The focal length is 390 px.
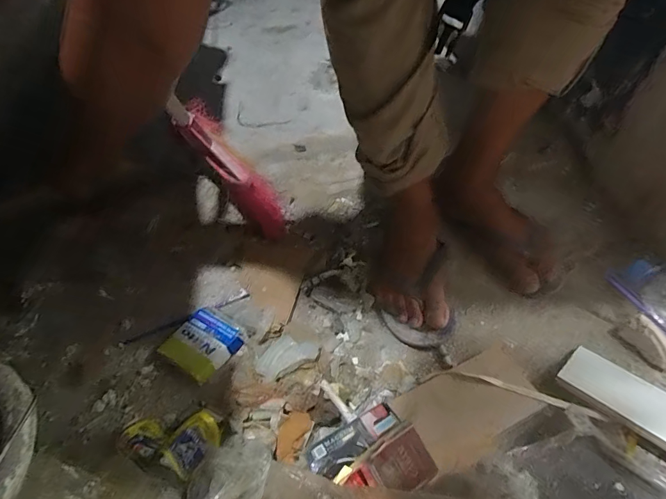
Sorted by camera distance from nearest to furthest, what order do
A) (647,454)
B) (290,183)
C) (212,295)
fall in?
1. (647,454)
2. (212,295)
3. (290,183)

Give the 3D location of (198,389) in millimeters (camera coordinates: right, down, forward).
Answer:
(-165, 172, 479)

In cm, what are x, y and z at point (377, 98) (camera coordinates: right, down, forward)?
(5.1, -17.4, 45.1)

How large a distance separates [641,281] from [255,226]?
0.56 meters

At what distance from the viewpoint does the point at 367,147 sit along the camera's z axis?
0.48 m

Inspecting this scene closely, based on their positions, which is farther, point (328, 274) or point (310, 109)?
point (310, 109)

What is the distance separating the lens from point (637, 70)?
0.54 meters

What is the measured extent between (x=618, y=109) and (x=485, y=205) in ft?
0.82

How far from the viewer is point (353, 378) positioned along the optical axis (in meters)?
0.47

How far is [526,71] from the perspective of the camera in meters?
0.46

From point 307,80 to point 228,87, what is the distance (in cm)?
20.1

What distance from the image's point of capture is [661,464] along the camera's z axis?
38.8 cm

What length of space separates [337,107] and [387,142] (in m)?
0.46

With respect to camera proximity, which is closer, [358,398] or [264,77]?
[358,398]

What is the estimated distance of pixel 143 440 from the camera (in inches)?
15.55

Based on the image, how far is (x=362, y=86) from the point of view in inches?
17.41

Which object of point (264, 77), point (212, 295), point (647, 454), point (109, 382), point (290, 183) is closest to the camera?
point (647, 454)

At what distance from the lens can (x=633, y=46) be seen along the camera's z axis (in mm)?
539

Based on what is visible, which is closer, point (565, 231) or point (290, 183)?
point (565, 231)

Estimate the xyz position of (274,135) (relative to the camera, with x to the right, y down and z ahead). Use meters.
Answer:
(-0.127, -0.247, 0.849)

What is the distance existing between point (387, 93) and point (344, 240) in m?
0.25

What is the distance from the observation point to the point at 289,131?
2.782ft

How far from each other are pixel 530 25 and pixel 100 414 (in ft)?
2.19
